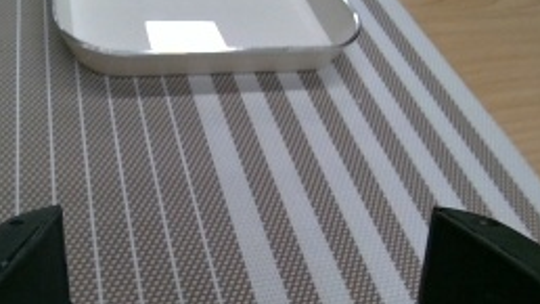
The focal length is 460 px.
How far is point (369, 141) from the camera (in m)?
0.206
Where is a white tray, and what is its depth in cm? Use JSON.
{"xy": [164, 13], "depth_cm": 23.9}
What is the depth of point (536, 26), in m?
0.294
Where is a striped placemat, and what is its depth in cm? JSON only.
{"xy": [250, 187], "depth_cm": 18.1}
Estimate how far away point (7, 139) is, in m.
0.178
